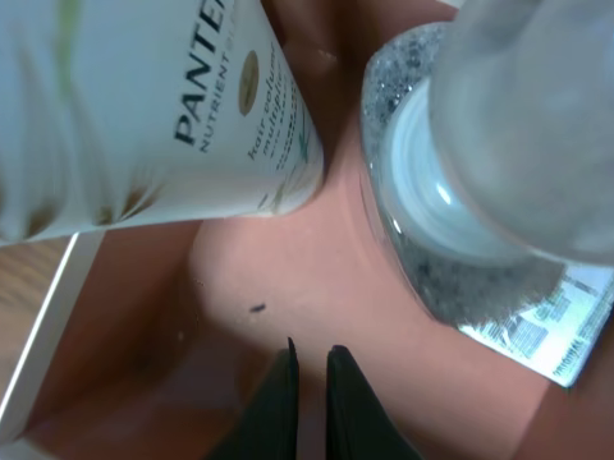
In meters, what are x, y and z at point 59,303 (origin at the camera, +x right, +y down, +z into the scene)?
(-0.076, 0.023, 0.128)

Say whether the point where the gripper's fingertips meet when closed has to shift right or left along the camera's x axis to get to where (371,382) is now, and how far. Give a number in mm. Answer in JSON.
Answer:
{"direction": "right", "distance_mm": 31}

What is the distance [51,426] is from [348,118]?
0.595 feet

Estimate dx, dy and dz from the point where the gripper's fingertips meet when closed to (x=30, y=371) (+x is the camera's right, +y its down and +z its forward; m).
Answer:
(-0.088, 0.010, 0.036)

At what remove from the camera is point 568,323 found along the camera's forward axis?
0.166 metres

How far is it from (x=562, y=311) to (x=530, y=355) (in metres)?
0.023

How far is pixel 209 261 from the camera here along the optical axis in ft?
0.709

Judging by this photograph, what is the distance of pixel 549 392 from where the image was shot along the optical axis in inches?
7.47

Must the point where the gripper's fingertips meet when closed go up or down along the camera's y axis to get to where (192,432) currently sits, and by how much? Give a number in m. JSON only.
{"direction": "down", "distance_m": 0.063}

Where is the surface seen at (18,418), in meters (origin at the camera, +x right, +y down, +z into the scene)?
(-0.095, 0.062, 0.137)

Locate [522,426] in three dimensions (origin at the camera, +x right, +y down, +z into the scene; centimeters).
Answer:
(10.3, 9.4, 19.5)

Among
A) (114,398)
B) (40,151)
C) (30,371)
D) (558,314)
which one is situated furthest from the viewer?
(114,398)

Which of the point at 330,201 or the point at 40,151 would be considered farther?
the point at 330,201

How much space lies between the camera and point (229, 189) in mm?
94

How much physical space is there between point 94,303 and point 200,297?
7.5cm

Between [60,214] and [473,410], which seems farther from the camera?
[473,410]

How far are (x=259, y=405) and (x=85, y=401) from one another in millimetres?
148

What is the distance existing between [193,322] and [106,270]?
0.084 meters

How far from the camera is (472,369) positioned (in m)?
0.199

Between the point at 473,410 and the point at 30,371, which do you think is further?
the point at 473,410

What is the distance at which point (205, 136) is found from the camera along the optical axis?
0.073 m

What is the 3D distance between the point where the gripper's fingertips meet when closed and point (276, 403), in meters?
0.028

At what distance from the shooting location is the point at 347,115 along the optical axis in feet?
0.679

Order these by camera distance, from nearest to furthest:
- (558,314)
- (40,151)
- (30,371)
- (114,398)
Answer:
(40,151), (30,371), (558,314), (114,398)

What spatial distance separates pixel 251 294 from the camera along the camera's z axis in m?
0.214

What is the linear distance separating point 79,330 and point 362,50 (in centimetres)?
16.7

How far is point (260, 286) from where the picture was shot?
0.699 ft
